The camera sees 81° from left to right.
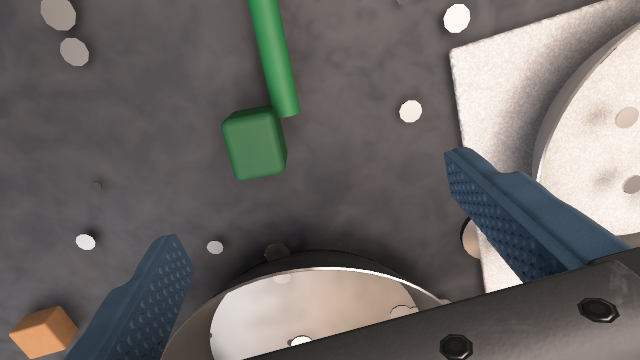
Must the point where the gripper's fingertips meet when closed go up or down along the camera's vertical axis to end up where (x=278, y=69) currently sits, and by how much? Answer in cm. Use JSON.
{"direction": "up", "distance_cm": 11.2}

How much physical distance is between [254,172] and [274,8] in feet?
0.472

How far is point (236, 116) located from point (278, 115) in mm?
38

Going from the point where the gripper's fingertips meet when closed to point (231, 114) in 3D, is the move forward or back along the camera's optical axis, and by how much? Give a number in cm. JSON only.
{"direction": "forward", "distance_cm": 20.9}

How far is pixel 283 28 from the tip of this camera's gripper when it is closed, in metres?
0.237

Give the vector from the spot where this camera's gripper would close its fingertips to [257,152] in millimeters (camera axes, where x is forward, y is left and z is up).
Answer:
(187, 54, 39)

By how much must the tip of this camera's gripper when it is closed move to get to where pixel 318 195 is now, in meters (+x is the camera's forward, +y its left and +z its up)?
(0.278, -0.001, -0.004)

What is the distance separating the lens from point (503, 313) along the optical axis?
57 mm

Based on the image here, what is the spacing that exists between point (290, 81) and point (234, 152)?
0.082m

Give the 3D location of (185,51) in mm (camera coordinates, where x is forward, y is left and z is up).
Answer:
(359, 130, 124)

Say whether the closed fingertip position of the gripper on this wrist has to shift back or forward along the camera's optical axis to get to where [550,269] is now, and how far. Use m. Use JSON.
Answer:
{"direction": "back", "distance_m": 0.067}

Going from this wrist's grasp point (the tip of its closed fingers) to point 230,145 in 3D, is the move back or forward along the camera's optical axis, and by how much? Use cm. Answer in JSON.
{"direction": "forward", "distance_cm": 18.4}

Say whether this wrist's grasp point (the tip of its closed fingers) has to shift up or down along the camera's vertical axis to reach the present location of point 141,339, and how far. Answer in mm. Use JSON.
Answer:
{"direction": "down", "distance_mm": 34}

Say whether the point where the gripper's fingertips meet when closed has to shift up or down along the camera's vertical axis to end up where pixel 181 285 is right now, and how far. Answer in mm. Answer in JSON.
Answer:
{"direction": "down", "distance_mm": 27}

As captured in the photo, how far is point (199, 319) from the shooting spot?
0.442m

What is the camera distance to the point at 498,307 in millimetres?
59

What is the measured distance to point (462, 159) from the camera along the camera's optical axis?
0.439 ft

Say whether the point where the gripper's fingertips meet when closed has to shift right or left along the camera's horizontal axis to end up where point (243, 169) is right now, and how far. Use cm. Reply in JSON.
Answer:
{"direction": "left", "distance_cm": 6.8}

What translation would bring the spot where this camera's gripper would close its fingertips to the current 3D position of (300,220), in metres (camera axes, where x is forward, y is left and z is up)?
(0.290, 0.020, -0.034)

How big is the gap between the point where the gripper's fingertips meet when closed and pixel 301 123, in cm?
25.3
